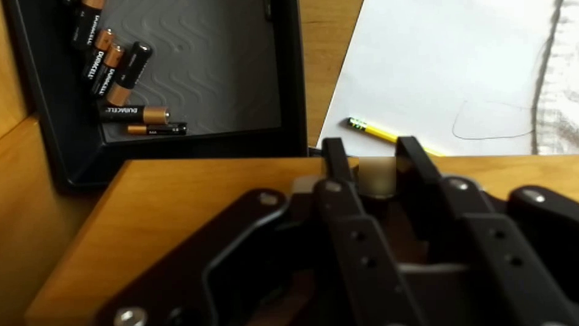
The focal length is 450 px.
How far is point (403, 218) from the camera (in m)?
0.151
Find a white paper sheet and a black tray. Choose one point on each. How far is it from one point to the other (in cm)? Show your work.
White paper sheet: at (439, 73), depth ≈ 34.2 cm
Black tray: at (244, 117), depth ≈ 33.9 cm
Difference across the image ≈ 15.3 cm
Depth difference = 34.2 - 33.9 = 0.3 cm
Distance = sqrt(difference across the image^2 + depth difference^2) = sqrt(15.3^2 + 0.3^2) = 15.3 cm
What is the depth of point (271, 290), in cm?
12.0
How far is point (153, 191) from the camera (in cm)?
16.7
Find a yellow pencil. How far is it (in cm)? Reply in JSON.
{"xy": [353, 122], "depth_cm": 35.6}
